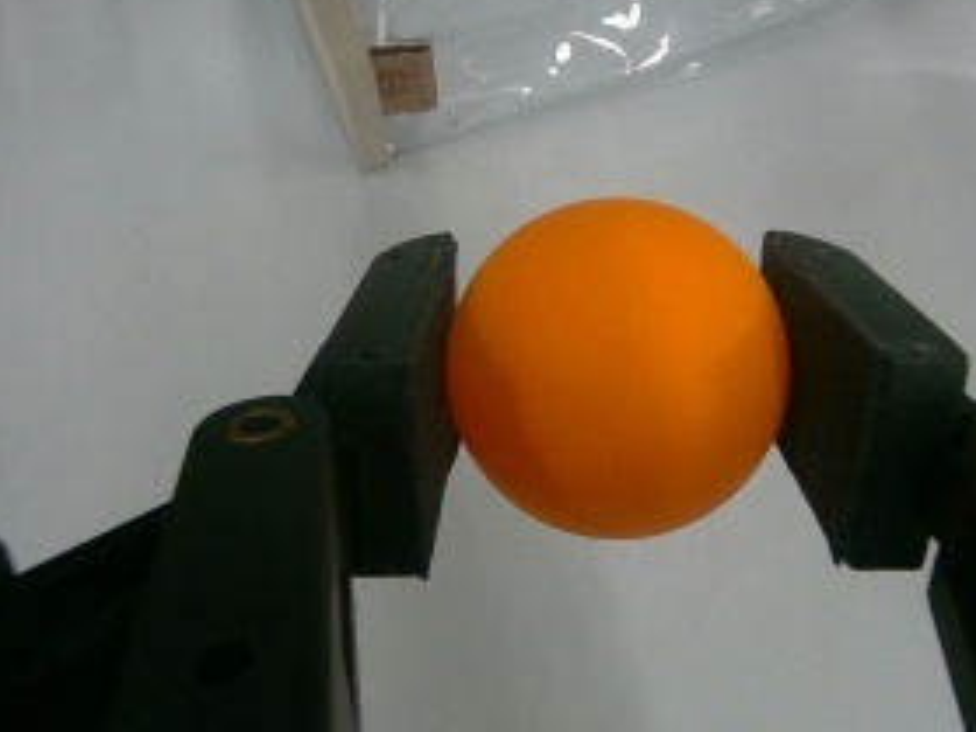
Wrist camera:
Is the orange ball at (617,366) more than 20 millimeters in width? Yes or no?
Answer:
Yes.
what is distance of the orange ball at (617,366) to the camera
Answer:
The depth is 3.3 inches.
